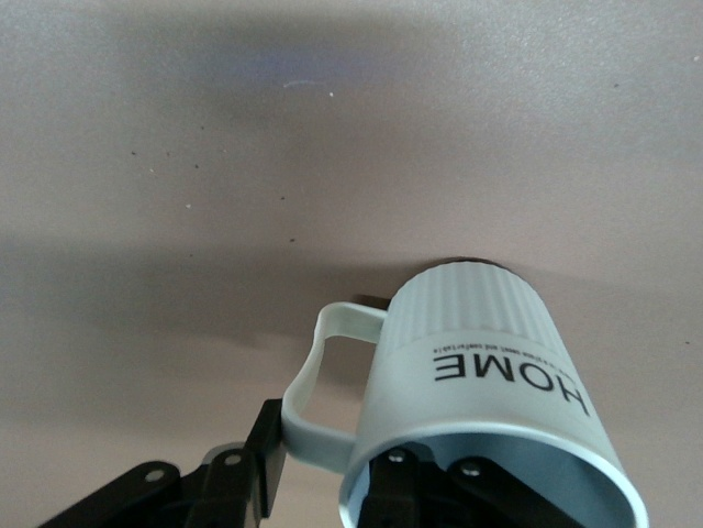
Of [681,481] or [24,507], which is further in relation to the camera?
[24,507]

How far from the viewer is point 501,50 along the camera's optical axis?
148 mm

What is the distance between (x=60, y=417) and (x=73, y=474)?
53mm

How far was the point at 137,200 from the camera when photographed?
0.618 feet

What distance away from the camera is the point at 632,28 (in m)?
0.141

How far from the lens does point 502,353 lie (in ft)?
0.447

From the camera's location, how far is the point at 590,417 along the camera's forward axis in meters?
0.127

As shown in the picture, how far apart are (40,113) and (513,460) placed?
0.777ft

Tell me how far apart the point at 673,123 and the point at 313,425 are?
16.7cm

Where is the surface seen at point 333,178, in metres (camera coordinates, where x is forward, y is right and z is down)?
(0.175, -0.009, -0.036)

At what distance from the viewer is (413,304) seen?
0.174 meters

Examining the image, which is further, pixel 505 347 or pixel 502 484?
pixel 505 347

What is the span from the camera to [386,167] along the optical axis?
0.171 meters

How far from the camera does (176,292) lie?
20.8cm

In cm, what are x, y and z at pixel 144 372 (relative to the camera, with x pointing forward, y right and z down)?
(23.4, -11.6, 5.9)

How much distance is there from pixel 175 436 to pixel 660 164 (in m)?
0.281

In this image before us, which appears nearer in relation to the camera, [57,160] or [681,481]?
[57,160]

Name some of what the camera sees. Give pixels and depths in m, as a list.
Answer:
- cream-white cup (483,330): 0.147 m
